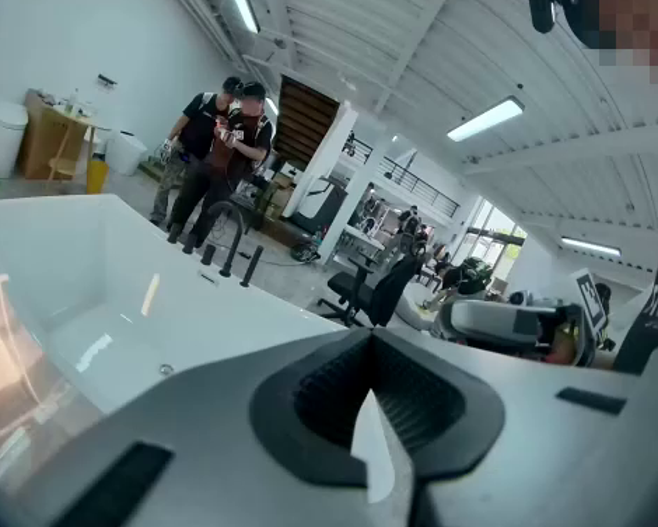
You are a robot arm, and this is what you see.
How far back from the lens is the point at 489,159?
about 2.17 meters

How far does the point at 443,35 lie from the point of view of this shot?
about 0.95 meters

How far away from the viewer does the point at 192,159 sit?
about 1.59 meters

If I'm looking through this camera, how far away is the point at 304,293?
about 2.35 meters

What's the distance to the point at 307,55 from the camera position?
about 2.24 meters

